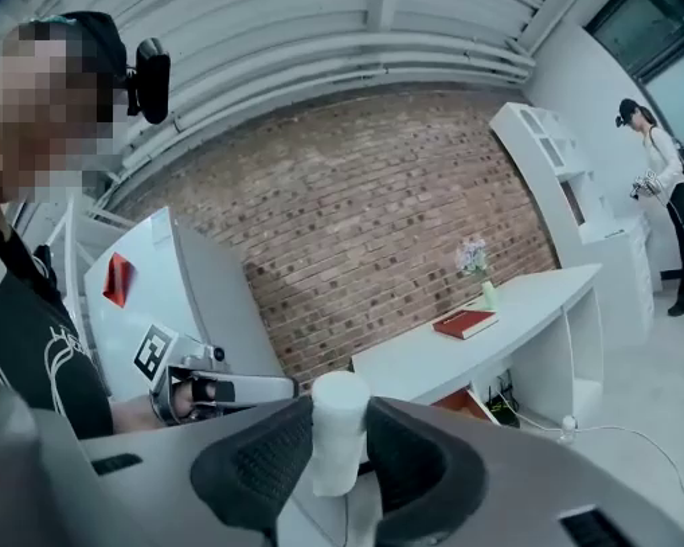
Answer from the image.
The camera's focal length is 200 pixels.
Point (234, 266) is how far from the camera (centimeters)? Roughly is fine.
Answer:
99
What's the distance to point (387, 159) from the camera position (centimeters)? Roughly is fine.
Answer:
132
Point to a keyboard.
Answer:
Keyboard not found
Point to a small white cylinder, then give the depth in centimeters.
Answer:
(339, 436), 10 cm
